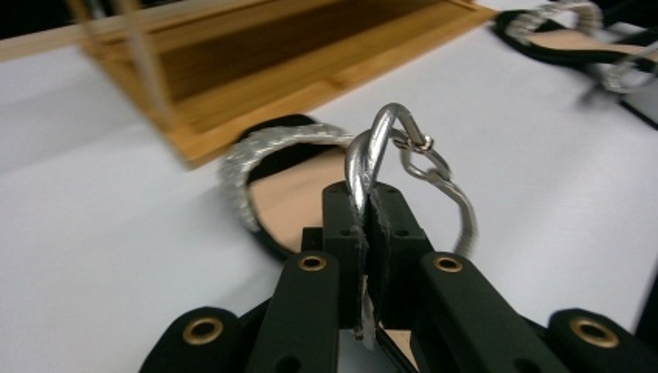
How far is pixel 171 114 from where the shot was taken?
24.9 cm

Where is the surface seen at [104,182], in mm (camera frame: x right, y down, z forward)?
(-155, -3, 231)

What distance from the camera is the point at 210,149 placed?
24.6 centimetres

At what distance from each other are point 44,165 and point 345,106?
0.236 m

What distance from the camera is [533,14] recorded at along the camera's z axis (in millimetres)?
394

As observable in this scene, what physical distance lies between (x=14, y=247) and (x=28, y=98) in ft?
0.528

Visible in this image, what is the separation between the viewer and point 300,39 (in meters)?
0.380

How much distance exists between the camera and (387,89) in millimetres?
332

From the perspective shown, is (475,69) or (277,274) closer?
(277,274)

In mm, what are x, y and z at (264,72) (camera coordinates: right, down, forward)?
(-64, -112, 331)

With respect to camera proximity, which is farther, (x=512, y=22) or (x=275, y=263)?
(x=512, y=22)

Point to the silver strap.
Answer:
(365, 160)

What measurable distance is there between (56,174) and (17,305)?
0.095m

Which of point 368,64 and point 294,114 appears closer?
point 294,114

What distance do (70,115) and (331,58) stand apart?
243 mm

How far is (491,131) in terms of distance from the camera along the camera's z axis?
0.300m

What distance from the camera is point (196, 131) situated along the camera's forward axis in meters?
0.259

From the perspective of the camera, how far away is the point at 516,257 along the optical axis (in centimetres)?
21.6
